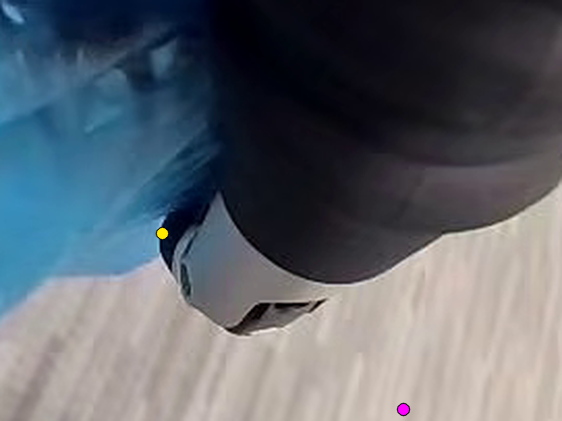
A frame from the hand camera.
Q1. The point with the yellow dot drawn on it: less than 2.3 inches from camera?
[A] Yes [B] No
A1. B

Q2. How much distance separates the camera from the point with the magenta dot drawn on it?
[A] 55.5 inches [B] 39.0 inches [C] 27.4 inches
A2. A

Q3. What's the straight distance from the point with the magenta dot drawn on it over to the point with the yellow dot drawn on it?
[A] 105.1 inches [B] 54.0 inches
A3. B

